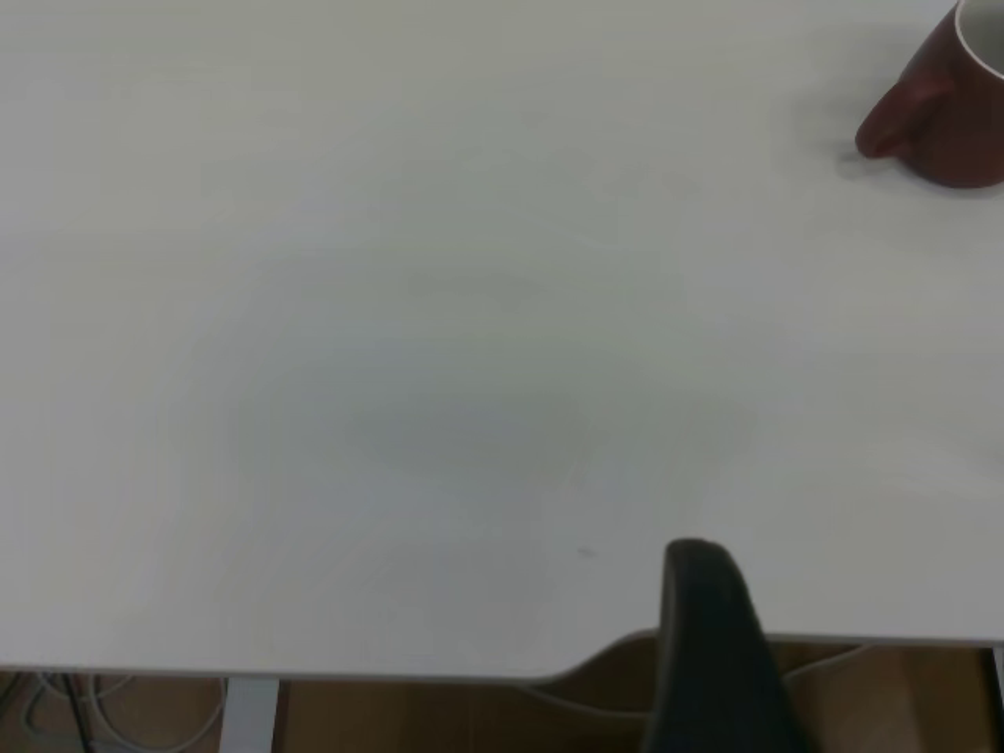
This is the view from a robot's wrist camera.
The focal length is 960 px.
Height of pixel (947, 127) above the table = 46 mm.
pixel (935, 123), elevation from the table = 46 mm.
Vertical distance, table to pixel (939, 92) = 70 mm.
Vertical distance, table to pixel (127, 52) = 0 mm.
